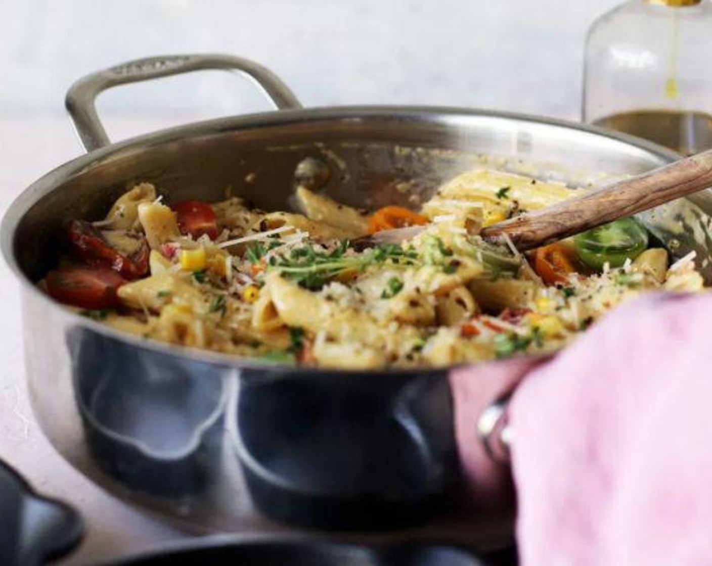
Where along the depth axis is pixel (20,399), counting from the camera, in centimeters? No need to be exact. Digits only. 85
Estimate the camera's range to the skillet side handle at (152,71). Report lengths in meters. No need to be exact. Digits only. 0.93
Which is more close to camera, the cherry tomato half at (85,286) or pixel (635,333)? pixel (635,333)
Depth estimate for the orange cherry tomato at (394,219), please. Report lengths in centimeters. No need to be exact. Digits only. 95
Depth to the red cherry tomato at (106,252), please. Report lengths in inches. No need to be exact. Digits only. 34
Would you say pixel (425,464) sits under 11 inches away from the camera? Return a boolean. False
